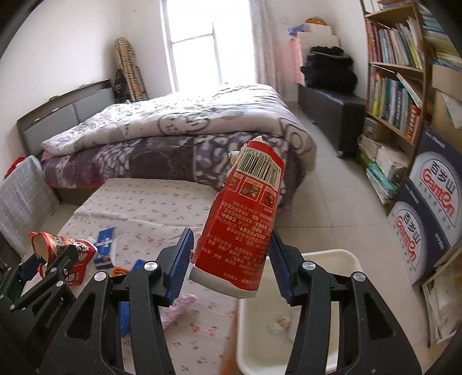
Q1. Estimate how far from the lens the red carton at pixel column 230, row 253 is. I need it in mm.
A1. 91 millimetres

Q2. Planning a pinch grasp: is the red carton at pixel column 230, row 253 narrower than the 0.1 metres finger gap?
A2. yes

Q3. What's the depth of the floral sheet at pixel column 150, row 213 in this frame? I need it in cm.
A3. 41.2 centimetres

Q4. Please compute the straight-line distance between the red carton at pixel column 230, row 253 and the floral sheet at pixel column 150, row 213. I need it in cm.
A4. 38.1 centimetres

